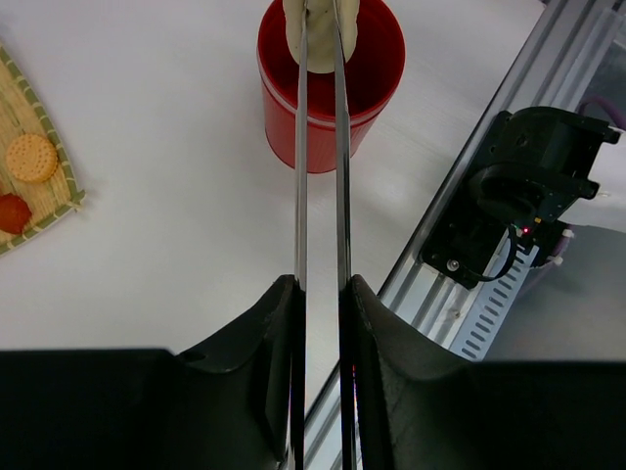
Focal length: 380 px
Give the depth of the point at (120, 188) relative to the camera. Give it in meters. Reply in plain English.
In camera coordinates, the point at (120, 188) has a depth of 0.391 meters.

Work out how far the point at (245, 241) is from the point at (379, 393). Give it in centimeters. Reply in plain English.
The distance separating the point at (245, 241) and the point at (379, 393) is roughly 34.2 centimeters.

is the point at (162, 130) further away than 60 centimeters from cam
No

